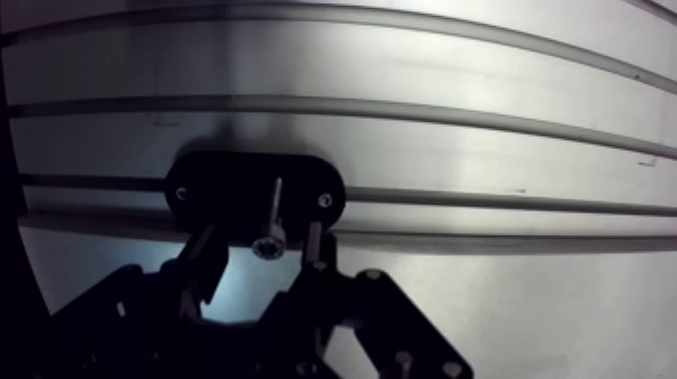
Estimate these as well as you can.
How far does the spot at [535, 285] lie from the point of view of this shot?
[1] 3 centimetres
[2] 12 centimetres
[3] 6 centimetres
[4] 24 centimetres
4
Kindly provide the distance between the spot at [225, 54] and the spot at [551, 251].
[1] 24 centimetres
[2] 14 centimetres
1
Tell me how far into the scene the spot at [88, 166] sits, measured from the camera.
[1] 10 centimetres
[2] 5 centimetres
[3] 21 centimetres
3
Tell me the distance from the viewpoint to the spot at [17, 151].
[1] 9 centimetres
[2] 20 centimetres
2
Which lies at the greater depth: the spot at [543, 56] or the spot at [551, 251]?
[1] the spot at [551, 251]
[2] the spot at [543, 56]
1
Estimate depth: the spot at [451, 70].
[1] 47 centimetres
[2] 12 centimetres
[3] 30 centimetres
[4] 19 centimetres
4
